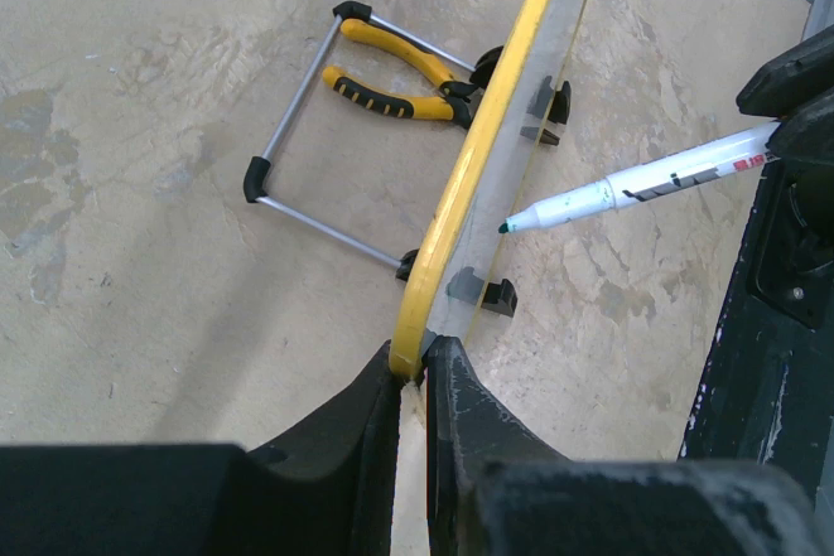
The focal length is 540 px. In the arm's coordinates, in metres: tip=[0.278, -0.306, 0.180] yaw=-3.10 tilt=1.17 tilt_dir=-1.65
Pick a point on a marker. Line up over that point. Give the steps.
Marker: at (736, 153)
Where the gripper would land: (350, 388)
Error right in the image ≈ 0.069 m
Error up in the image ≈ 0.046 m
Image right, in the arm's axes = (cos(yaw), sin(yaw)) = (cos(-3.10), sin(-3.10)) = (-0.999, -0.042)
Image up, in the arm's axes = (-sin(yaw), cos(yaw)) = (0.042, -0.999)
Move = error right × image right + error up × image up = 0.069 × (-0.999, -0.042) + 0.046 × (0.042, -0.999) = (-0.067, -0.049) m
New position = tip + move = (0.278, -0.306) + (-0.067, -0.049) = (0.211, -0.355) m
Distance to move = √((-0.067)² + (-0.049)²) = 0.083 m
Already lined up (within 0.02 m)? 0.083 ≥ 0.02, so no
